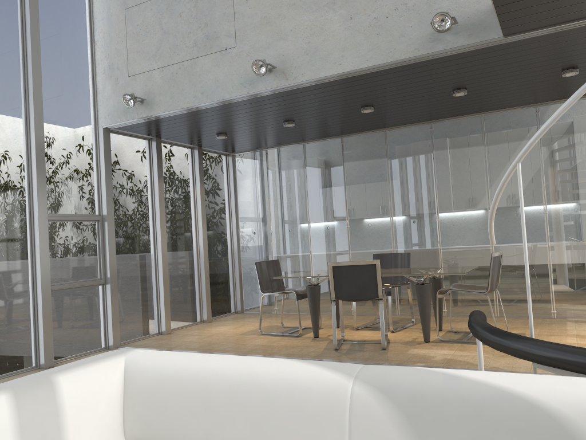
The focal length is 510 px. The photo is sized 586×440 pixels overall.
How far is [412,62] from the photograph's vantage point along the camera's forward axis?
450cm

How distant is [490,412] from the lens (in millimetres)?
1494

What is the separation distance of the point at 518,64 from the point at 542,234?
2.51 metres

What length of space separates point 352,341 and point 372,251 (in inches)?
79.5

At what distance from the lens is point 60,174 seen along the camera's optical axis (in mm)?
5748

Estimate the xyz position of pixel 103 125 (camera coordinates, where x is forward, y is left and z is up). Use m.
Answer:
(6.18, 2.30, 1.15)

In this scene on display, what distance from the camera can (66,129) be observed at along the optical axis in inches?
231

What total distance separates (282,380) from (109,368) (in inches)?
32.5

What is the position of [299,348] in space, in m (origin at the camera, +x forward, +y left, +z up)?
(5.50, -0.07, -1.39)

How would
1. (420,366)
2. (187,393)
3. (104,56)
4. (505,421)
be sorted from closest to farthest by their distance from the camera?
(505,421), (187,393), (420,366), (104,56)

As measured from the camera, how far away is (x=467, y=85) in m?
5.38

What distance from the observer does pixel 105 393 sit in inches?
82.9

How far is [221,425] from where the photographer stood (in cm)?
190

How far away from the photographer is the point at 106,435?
2.06 metres

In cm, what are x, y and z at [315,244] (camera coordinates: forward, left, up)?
(791, -34, -39)

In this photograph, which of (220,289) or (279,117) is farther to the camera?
(220,289)

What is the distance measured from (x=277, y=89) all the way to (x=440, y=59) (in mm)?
1571

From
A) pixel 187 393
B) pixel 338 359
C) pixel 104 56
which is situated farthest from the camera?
pixel 104 56

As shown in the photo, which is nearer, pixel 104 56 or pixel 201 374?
pixel 201 374

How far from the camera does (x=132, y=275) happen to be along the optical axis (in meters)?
6.59

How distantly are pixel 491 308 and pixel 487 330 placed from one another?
2932 millimetres

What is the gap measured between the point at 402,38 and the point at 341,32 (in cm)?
59

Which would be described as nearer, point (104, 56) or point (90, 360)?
point (90, 360)
